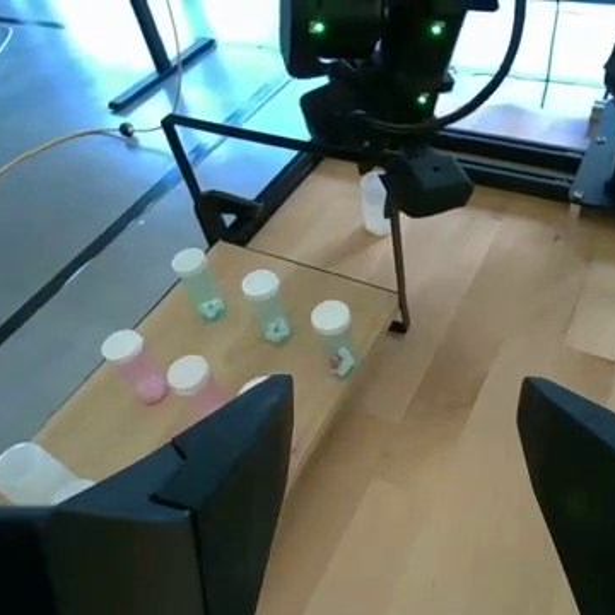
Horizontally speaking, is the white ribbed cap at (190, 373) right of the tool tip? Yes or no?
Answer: no
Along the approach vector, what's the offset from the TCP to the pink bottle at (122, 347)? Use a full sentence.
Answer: The axial distance from the jaws to the pink bottle at (122, 347) is 252 mm.
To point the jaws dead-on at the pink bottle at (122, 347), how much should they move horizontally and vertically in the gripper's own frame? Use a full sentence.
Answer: The sideways and vertical offset from the gripper's axis to the pink bottle at (122, 347) is 173 mm left and 97 mm down.
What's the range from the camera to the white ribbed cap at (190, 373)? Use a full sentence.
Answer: The white ribbed cap at (190, 373) is at a depth of 358 mm.
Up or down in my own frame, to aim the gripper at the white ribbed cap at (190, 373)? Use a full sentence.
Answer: To aim directly at the white ribbed cap at (190, 373), the end effector must shift, in its own frame, down.
